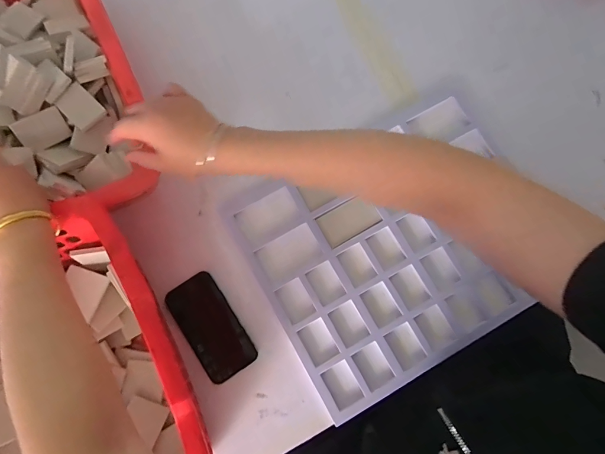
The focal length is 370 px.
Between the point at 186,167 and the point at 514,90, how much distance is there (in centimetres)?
87.9

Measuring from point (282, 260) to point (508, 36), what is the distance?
74.1 cm

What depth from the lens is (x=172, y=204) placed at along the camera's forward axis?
55.5cm

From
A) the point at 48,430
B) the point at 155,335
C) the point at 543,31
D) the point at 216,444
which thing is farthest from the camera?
the point at 543,31

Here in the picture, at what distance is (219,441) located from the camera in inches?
20.10

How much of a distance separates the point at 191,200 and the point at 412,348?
1.277 ft

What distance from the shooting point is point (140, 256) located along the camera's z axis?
0.528m

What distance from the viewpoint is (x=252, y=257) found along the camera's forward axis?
54.5cm

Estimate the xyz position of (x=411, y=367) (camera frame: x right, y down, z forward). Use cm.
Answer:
(15.0, 19.5, 51.7)

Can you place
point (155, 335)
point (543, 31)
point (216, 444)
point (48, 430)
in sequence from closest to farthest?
point (48, 430)
point (155, 335)
point (216, 444)
point (543, 31)

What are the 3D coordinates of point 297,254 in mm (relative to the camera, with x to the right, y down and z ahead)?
(-8, 41, 549)

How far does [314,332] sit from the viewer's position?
0.526 m

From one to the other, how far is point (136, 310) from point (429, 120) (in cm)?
49.3

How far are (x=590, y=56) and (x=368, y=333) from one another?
2.432ft

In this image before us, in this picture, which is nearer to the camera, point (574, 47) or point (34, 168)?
point (34, 168)

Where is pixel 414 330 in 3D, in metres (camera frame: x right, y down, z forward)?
(0.159, 0.147, 0.530)

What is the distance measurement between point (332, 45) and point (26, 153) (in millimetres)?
468

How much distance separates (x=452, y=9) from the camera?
0.896 m

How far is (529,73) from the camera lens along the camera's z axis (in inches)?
34.02

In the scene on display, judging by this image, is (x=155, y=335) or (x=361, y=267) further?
(x=361, y=267)

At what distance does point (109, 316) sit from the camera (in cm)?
49.0

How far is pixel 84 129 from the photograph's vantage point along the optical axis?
0.453m

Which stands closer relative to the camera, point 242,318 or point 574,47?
point 242,318
